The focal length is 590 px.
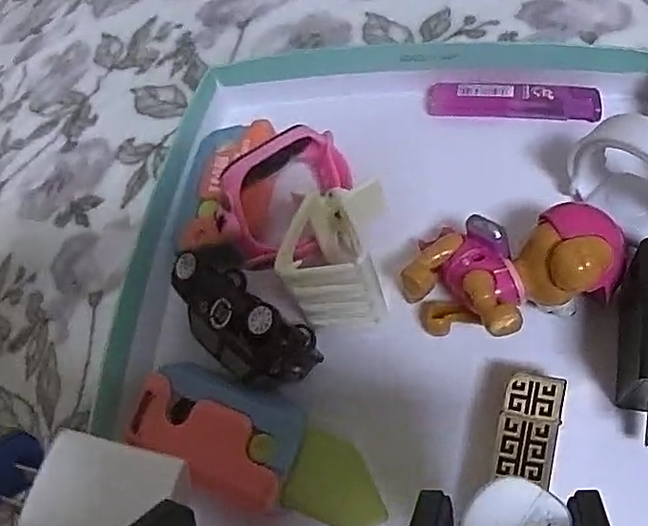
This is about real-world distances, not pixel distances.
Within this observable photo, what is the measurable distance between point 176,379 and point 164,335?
0.131 feet

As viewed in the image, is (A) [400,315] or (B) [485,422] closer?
(B) [485,422]

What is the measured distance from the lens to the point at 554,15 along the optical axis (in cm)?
30.6

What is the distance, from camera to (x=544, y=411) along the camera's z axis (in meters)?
0.177

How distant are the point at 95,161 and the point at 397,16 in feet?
0.643

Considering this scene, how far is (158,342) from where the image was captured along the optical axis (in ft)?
0.825

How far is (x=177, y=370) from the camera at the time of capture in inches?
8.65

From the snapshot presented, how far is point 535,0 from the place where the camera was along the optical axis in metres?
0.317

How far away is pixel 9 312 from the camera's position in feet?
0.969

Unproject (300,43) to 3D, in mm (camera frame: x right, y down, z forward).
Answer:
(-21, -132, 339)

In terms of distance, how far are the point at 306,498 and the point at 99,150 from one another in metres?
0.251

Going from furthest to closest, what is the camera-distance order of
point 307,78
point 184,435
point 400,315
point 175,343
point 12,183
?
1. point 12,183
2. point 307,78
3. point 175,343
4. point 400,315
5. point 184,435

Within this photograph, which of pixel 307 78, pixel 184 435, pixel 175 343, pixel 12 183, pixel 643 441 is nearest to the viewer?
pixel 643 441

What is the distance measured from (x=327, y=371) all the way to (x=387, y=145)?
11.3 cm

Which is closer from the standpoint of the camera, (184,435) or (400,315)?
(184,435)

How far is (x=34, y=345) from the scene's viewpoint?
27.7 cm

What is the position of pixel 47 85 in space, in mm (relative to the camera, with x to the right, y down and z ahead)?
(-221, -140, 406)

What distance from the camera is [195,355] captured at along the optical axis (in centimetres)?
24.2

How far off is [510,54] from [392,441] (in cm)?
18.6

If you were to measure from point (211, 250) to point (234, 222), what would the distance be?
0.018 meters

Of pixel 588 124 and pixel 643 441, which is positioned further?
pixel 588 124

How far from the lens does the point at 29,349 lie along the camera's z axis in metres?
0.277

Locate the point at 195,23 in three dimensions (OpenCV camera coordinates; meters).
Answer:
(-0.099, -0.167, 0.384)
